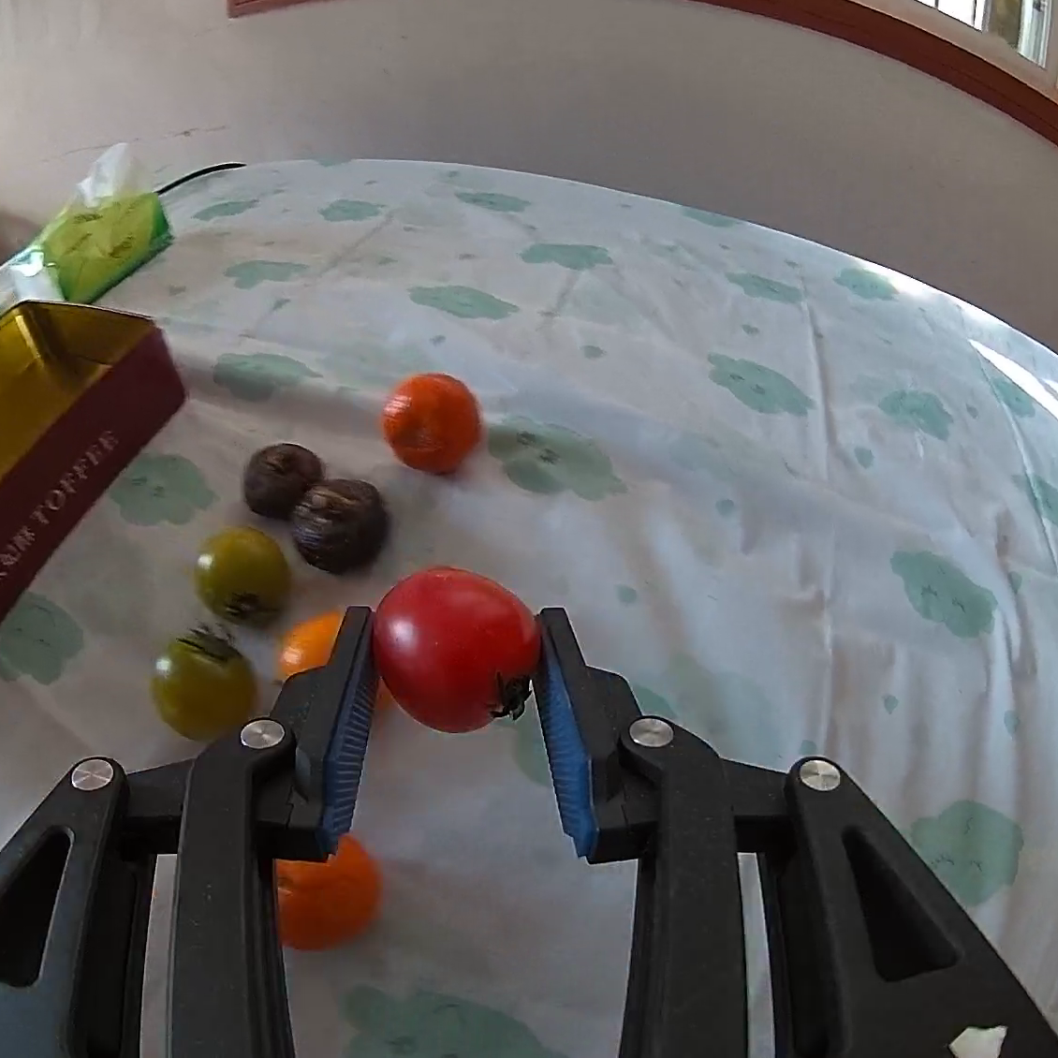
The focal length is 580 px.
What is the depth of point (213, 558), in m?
0.188
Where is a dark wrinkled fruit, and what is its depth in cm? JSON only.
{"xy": [341, 522], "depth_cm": 21.1}
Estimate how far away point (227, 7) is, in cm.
77.2
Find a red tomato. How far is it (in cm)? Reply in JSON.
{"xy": [455, 641], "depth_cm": 9.9}
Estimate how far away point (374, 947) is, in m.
0.129
